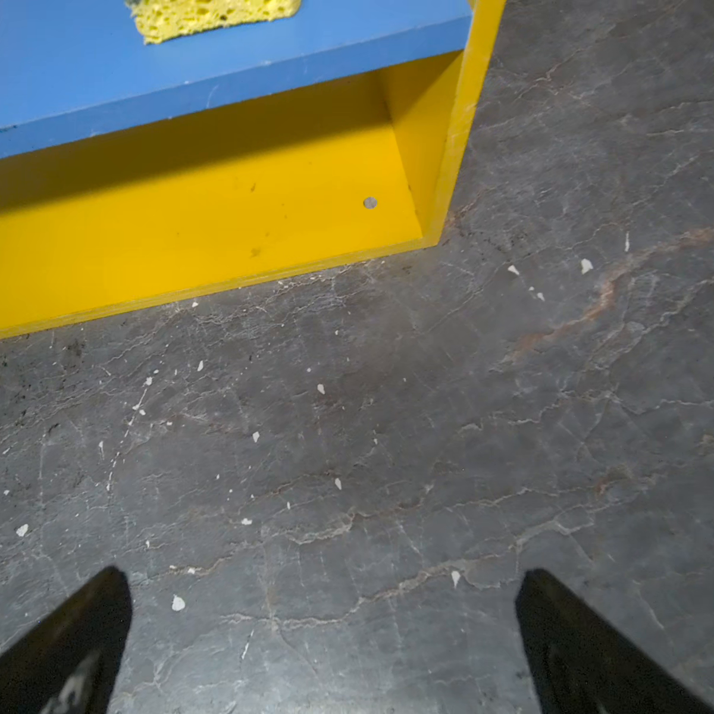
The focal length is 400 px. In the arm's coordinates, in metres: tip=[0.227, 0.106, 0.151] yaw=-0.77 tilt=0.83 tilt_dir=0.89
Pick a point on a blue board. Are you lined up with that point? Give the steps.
Blue board: at (63, 78)
Where the gripper would land, going straight down: (357, 548)
Error right in the image ≈ -0.112 m
Error up in the image ≈ 0.173 m
Image right, in the arm's axes = (cos(yaw), sin(yaw)) = (cos(-0.77), sin(-0.77)) = (0.718, -0.696)
Image up, in the arm's axes = (-sin(yaw), cos(yaw)) = (0.696, 0.718)
Move = error right × image right + error up × image up = -0.112 × (0.718, -0.696) + 0.173 × (0.696, 0.718) = (0.040, 0.202) m
Target = tip + move = (0.227, 0.106) + (0.040, 0.202) = (0.267, 0.308) m
Length of the move = √(0.040² + 0.202²) = 0.206 m
Lined up (within 0.02 m)? 0.206 ≥ 0.02, so no
